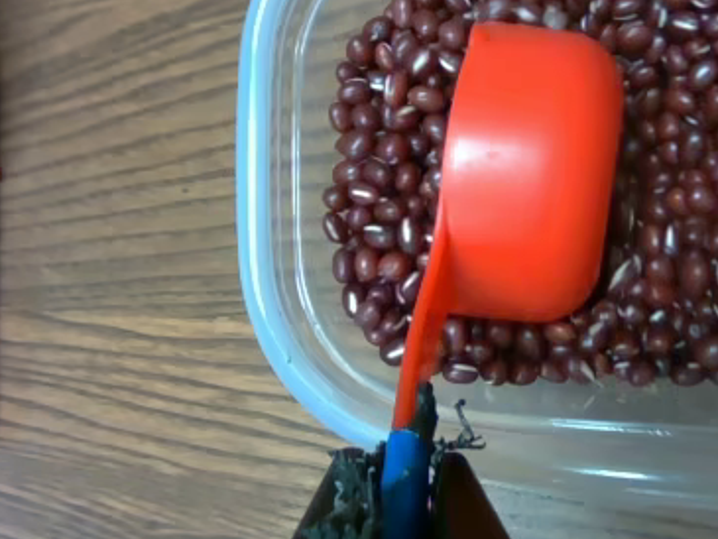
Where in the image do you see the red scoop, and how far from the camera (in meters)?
(524,174), 0.108 meters

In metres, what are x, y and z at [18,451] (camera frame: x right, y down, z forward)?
(-0.135, 0.072, 0.271)

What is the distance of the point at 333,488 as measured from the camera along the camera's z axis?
3.05 inches

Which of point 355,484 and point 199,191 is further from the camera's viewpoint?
point 199,191

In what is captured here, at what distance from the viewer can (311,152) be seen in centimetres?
13.8

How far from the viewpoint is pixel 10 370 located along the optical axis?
0.275m

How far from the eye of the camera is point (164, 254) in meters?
0.238

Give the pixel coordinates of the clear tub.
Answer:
(290, 311)

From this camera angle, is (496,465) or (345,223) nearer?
(345,223)

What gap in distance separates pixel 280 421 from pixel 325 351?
0.311 ft

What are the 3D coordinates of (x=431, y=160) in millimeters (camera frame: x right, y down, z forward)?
(16, -24, 139)

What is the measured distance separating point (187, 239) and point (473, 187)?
147 mm

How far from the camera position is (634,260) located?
0.130 metres

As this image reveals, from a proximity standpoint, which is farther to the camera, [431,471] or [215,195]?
[215,195]

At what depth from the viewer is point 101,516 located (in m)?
0.249

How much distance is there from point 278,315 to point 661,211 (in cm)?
8.1

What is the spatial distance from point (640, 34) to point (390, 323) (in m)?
0.081

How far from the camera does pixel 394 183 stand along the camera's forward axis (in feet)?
0.463

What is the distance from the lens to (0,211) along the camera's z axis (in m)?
0.280
